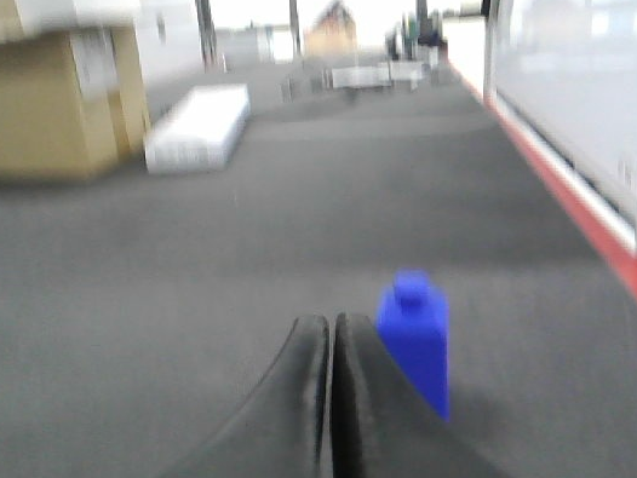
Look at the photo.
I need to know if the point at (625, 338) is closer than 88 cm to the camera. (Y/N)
Y

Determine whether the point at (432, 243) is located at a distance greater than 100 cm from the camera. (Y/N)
N

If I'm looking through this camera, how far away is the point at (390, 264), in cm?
Close to 64.9 cm.

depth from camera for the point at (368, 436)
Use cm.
It's roughly 8.1 cm from the lens.

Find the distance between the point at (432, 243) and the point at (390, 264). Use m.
That's roughly 0.073 m.

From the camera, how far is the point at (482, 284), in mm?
Its depth is about 588 mm.

